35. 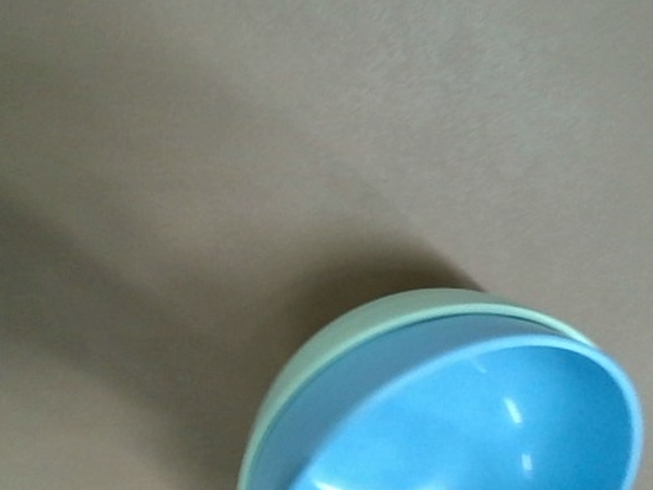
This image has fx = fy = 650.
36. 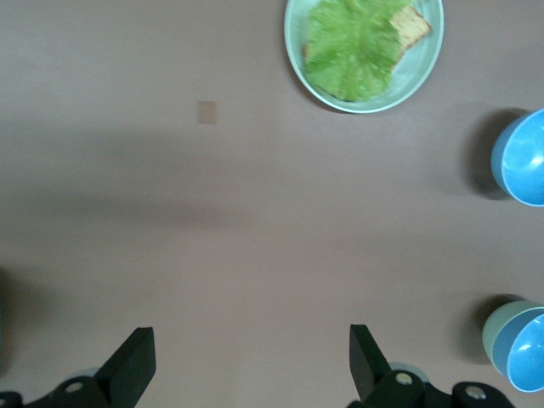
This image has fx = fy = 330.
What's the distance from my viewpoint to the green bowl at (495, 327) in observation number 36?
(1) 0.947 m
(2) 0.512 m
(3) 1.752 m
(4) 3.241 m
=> 2
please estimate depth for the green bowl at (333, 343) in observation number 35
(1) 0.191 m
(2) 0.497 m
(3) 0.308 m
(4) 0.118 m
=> 1
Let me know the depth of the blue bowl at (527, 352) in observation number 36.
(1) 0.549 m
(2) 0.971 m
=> 1
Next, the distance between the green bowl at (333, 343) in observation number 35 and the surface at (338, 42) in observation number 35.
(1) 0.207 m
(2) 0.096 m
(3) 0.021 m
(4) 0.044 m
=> 2
